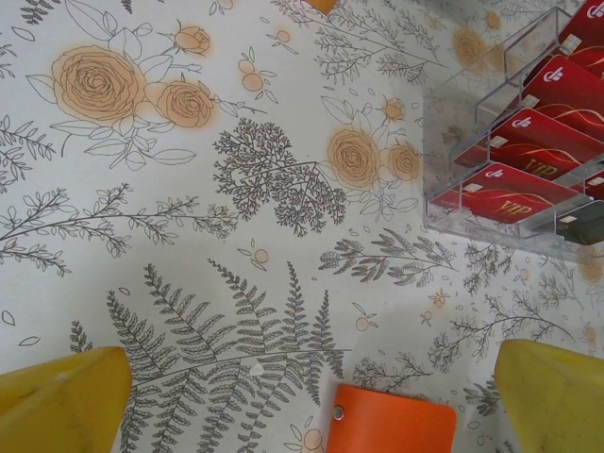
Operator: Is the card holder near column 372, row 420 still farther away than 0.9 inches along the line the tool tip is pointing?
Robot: yes
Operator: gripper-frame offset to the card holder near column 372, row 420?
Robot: 3.3 centimetres to the right, 10.1 centimetres down and 5.7 centimetres forward
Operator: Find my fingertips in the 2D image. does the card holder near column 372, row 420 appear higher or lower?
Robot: lower
